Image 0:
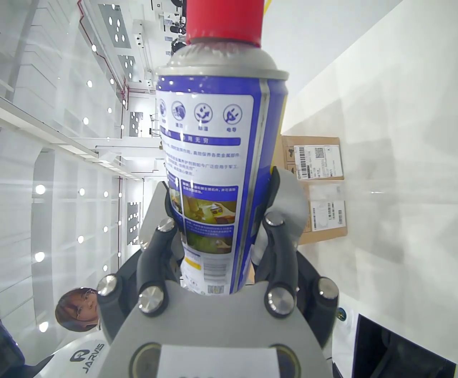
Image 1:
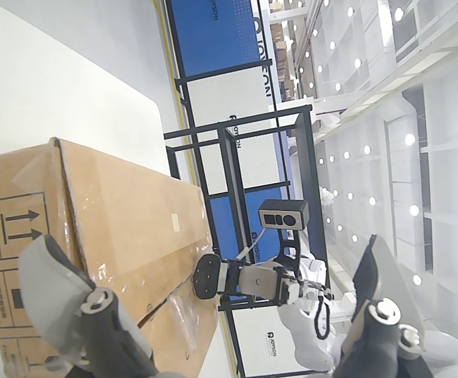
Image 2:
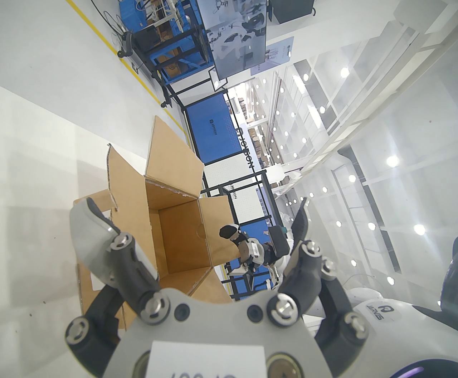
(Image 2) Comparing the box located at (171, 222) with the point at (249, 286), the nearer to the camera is the box located at (171, 222).
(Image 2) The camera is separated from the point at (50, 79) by 99.3 cm.
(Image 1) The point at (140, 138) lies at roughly 63.0 cm from the camera.
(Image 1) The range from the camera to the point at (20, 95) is 31.3 cm.
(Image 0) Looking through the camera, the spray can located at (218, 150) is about 7.2 cm away.
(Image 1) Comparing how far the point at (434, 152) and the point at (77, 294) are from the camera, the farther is the point at (434, 152).
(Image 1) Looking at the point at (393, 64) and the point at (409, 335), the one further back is the point at (393, 64).
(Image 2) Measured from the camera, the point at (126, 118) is 170.2 cm away.
